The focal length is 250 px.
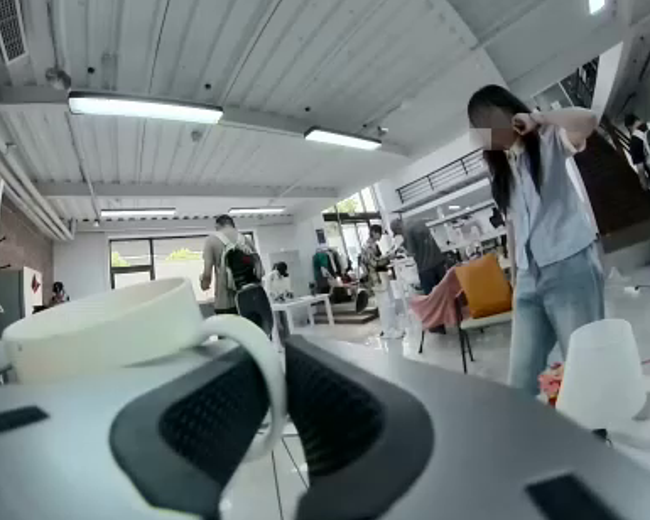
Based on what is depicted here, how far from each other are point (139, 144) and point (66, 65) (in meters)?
1.485

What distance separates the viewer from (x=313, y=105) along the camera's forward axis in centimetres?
255.2

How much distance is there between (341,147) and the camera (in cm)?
377.9

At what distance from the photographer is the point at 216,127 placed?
2.441 m

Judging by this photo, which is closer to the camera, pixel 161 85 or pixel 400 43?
pixel 161 85

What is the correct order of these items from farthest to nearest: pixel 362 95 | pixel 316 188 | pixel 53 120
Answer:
pixel 316 188 > pixel 362 95 > pixel 53 120

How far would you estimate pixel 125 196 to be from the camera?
2.968 meters

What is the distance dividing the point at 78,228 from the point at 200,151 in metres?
3.508

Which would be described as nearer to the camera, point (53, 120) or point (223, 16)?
point (223, 16)

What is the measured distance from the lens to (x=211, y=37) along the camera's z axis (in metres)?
1.329

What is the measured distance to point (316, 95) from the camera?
2389 millimetres

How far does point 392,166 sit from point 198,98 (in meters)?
4.039

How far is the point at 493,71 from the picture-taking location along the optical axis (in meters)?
2.344

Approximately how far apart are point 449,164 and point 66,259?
8373mm

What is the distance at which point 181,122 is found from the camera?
2.155m

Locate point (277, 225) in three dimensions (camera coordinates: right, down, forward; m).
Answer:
(-1.021, -0.745, 5.469)

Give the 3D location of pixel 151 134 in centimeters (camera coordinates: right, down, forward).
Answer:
(-188.7, -134.6, 215.0)

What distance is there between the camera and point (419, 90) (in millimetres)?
2497

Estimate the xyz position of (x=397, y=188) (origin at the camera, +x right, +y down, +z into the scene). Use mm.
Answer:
(1779, -1670, 5989)

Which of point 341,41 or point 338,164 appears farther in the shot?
point 338,164

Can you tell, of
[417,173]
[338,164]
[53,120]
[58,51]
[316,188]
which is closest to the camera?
[58,51]

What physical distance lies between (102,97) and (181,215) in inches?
145.16

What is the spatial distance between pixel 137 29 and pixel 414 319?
4.534 m
